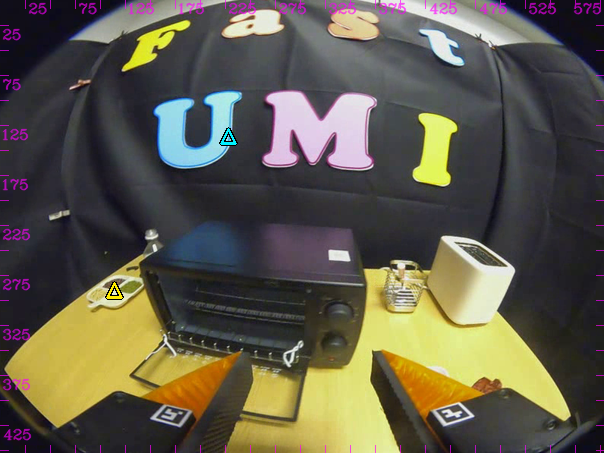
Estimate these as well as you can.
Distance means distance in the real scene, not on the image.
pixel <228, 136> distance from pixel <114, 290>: 63.8 cm
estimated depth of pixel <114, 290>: 50.7 cm
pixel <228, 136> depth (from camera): 75.2 cm
